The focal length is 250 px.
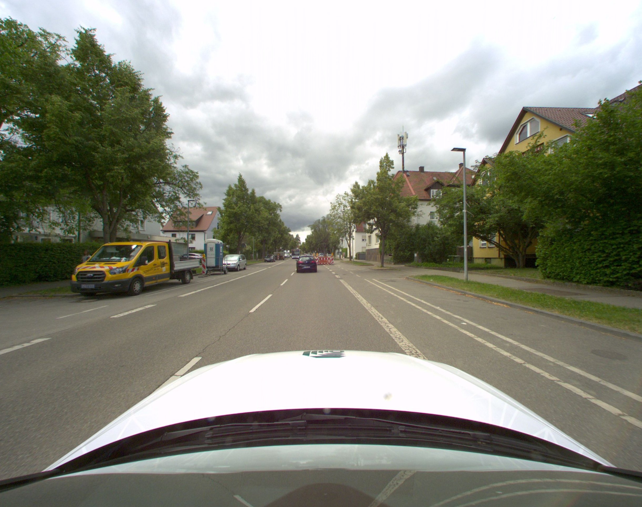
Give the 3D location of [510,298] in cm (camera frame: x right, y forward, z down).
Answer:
(572, 773, 134)

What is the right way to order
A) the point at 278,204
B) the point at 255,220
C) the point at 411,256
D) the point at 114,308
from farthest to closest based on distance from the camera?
the point at 278,204 > the point at 255,220 > the point at 411,256 > the point at 114,308

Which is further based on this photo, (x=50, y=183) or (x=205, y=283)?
(x=205, y=283)

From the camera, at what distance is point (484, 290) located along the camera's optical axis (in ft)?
30.5

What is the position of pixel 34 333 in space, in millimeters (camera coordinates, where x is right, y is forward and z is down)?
(-5970, 5261, 1635)

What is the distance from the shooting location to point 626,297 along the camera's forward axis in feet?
24.1

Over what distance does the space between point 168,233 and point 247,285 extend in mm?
52131

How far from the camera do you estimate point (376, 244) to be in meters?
38.9

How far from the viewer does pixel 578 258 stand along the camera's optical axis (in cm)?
927

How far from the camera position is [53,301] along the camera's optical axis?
881 centimetres

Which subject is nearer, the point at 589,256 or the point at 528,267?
the point at 589,256

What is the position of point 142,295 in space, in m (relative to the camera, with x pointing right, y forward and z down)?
(-6.97, 9.87, 1.64)

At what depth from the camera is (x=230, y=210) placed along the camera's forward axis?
103 ft

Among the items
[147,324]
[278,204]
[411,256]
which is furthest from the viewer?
[278,204]

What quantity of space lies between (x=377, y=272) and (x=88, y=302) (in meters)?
16.4

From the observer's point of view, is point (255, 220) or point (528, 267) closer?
point (528, 267)

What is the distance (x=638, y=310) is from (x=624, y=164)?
422cm

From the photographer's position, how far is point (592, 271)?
888 cm

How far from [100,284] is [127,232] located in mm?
19612

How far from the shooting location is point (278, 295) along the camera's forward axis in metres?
9.56

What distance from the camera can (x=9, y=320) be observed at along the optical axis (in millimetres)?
6324

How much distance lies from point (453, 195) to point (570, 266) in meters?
7.34

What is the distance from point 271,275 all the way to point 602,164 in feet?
56.3
